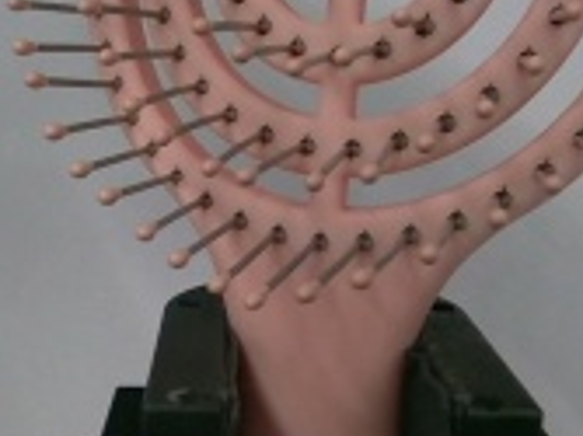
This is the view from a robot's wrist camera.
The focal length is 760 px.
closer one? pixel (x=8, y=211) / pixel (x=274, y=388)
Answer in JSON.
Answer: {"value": "pixel (x=274, y=388)"}
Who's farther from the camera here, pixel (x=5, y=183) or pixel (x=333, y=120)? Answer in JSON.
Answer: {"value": "pixel (x=5, y=183)"}
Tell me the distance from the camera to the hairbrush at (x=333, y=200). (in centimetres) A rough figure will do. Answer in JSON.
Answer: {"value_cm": 8}
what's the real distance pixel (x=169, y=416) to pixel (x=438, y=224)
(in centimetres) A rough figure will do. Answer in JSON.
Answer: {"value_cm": 3}
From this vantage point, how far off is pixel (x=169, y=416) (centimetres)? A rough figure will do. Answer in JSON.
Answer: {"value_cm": 7}
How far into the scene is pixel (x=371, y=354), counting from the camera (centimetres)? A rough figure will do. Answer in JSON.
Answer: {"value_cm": 8}
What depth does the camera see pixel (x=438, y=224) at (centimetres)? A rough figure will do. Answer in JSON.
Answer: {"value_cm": 8}
